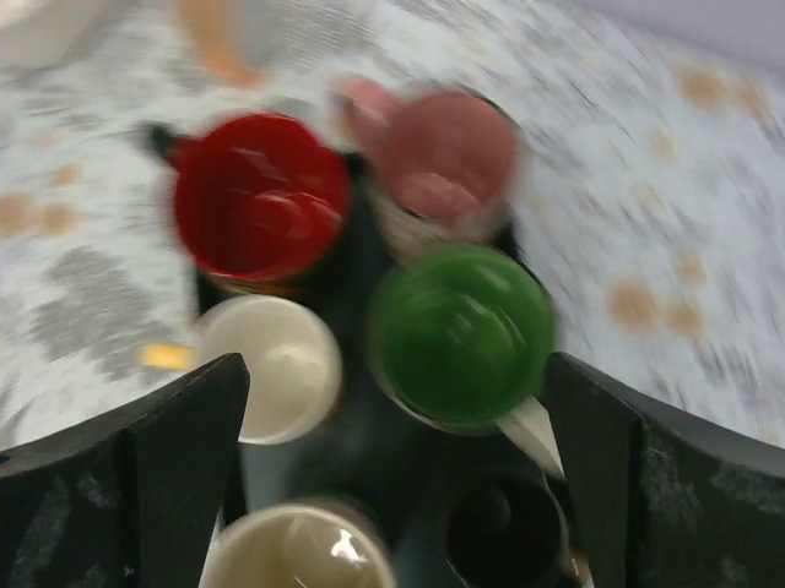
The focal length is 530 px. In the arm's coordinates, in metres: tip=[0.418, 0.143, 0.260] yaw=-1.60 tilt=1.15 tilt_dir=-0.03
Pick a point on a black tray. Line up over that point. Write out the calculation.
Black tray: at (375, 456)
Going straight down, the gripper lands at: (398, 405)
Error right in the image ≈ -0.016 m
Error up in the image ≈ -0.026 m
Image right, in the arm's axes = (cos(yaw), sin(yaw)) = (cos(-1.60), sin(-1.60)) = (-0.029, -1.000)
Image up, in the arm's axes = (-sin(yaw), cos(yaw)) = (1.000, -0.029)
Move = error right × image right + error up × image up = -0.016 × (-0.029, -1.000) + (-0.026) × (1.000, -0.029) = (-0.026, 0.017) m
Target = tip + move = (0.418, 0.143) + (-0.026, 0.017) = (0.392, 0.160) m
Length of the move = √((-0.026)² + 0.017²) = 0.031 m
Lined up to begin with (within 0.02 m)? 0.031 ≥ 0.02, so no
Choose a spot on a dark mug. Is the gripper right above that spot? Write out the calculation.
Dark mug: at (505, 533)
Going straight down, the gripper lands at: (398, 405)
Error right in the image ≈ 0.063 m
Error up in the image ≈ -0.070 m
Image right, in the arm's axes = (cos(yaw), sin(yaw)) = (cos(-1.60), sin(-1.60)) = (-0.029, -1.000)
Image up, in the arm's axes = (-sin(yaw), cos(yaw)) = (1.000, -0.029)
Move = error right × image right + error up × image up = 0.063 × (-0.029, -1.000) + (-0.070) × (1.000, -0.029) = (-0.072, -0.061) m
Target = tip + move = (0.418, 0.143) + (-0.072, -0.061) = (0.346, 0.082) m
Length of the move = √((-0.072)² + (-0.061)²) = 0.094 m
Lined up (within 0.02 m)? 0.094 ≥ 0.02, so no
